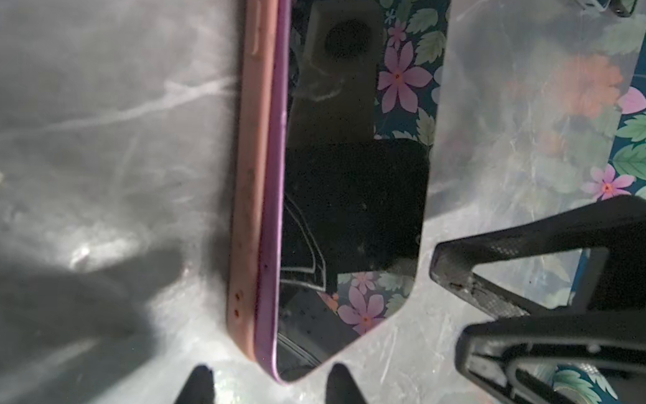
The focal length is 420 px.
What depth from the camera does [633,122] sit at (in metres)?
0.64

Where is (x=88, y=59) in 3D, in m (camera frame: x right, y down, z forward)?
(-0.042, -0.024, 0.068)

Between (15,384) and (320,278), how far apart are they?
0.258ft

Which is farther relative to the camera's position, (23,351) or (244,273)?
(244,273)

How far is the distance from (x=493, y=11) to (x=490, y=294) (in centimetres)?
11.8

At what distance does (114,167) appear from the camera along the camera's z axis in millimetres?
78

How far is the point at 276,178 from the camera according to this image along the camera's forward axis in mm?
96

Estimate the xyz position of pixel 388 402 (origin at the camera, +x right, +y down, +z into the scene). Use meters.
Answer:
(0.031, 0.094, 0.230)

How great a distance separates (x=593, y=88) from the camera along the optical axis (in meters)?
0.41

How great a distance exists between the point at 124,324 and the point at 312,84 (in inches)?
2.81

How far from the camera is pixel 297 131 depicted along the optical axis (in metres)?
0.11

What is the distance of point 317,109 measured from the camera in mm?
114

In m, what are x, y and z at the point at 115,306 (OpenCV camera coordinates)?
(-0.046, 0.021, 0.089)

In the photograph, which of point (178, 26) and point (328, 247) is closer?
point (178, 26)

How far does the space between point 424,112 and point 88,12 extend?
0.341ft

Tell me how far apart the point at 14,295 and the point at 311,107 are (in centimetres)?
7.8

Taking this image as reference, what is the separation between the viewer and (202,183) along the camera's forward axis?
0.317ft

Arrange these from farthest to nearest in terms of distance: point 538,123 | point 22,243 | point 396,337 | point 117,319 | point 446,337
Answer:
point 538,123 → point 446,337 → point 396,337 → point 117,319 → point 22,243

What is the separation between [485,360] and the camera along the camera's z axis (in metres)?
0.13

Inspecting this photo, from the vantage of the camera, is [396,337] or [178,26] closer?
[178,26]

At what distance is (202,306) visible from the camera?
0.11 metres

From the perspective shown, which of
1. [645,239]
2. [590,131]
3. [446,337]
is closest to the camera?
[645,239]

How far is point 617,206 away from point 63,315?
181 millimetres
